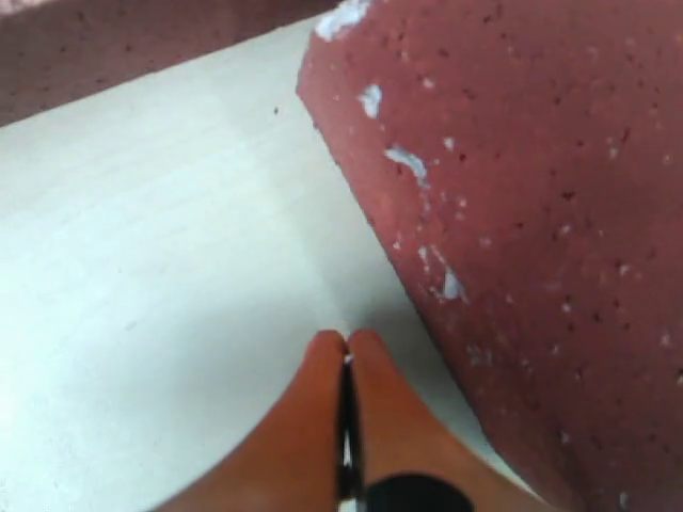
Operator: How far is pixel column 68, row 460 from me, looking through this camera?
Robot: approximately 13.3 cm
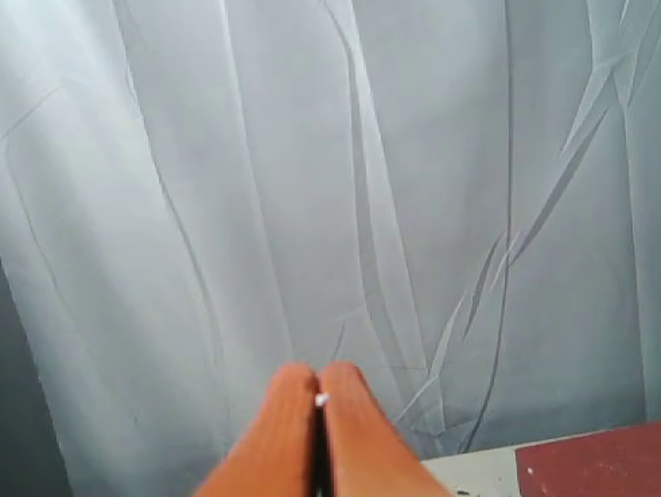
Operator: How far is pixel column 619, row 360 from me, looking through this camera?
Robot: approximately 81.8 cm
